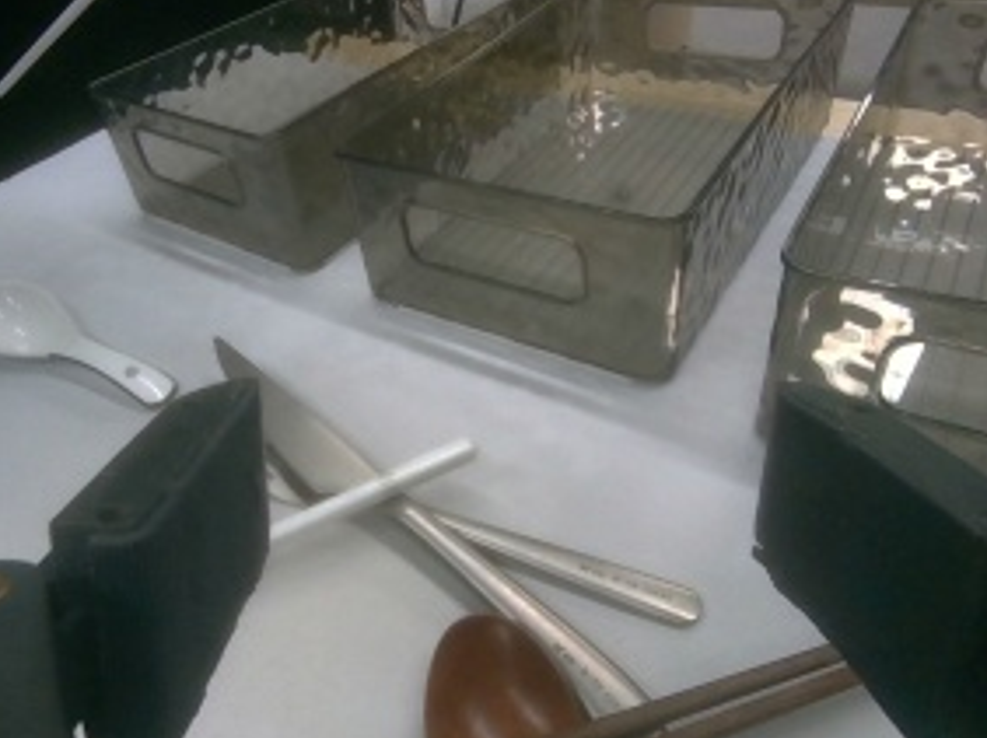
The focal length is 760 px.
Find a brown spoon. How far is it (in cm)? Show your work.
Location: (498, 697)
Edges: (423, 705), (550, 663)
Span in pixels = sqrt((550 - 423)^2 + (705 - 663)^2) = 134 px
Physical span ≈ 3.6 cm
Distance = focal length * physical span / span in pixels = 760 * 3.6 / 134 = 20.4 cm
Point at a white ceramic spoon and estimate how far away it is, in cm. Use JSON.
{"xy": [15, 316], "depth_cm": 36.9}
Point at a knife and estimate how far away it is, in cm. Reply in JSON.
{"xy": [323, 466], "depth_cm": 27.6}
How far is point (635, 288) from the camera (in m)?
0.275
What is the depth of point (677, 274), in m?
0.265
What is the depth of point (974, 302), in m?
0.203
